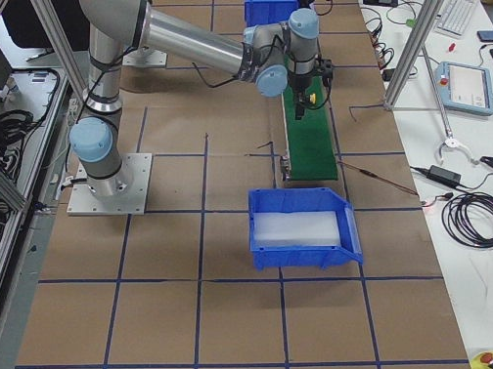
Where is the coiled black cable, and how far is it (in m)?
(455, 216), 1.243 m
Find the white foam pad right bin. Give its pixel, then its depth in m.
(272, 228), 1.114 m
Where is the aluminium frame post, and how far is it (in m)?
(425, 20), 1.099 m
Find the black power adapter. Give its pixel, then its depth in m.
(439, 173), 1.324 m
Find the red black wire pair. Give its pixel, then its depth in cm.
(370, 175), 124.4 cm
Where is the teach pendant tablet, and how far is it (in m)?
(467, 88), 1.530 m
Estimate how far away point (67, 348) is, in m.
0.97
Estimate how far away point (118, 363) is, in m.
0.95
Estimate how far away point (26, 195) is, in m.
2.02
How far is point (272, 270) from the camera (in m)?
1.08
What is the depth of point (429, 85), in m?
1.56
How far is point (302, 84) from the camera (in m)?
1.05
